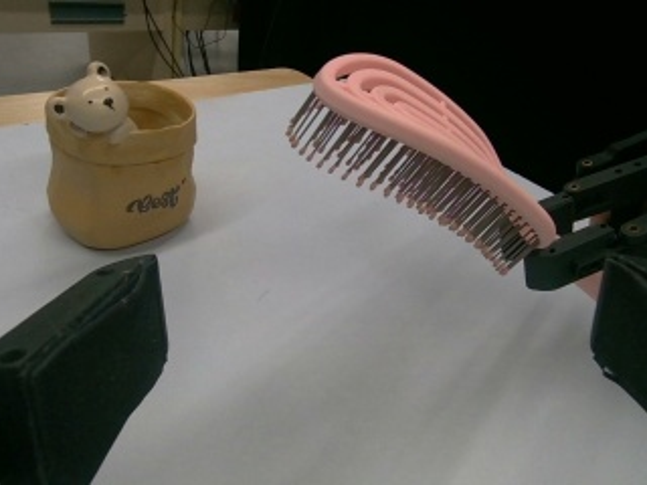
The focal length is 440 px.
Q: If you stretched a string from the point at (500,350) straight to the point at (557,395), how long would it be (cm)? Answer in a sentence.
A: They're about 4.0cm apart.
Q: Locate the pot with one point. (Use "skip" if it's out of view.)
A: (120,166)
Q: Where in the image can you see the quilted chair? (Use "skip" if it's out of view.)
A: skip
